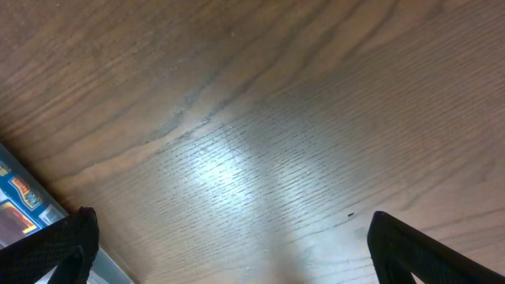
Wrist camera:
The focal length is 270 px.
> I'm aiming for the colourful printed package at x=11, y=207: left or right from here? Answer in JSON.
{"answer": "left"}
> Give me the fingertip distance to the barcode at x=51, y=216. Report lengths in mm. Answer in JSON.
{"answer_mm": 243}
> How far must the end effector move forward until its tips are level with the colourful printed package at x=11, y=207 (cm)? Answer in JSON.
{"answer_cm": 12.0}
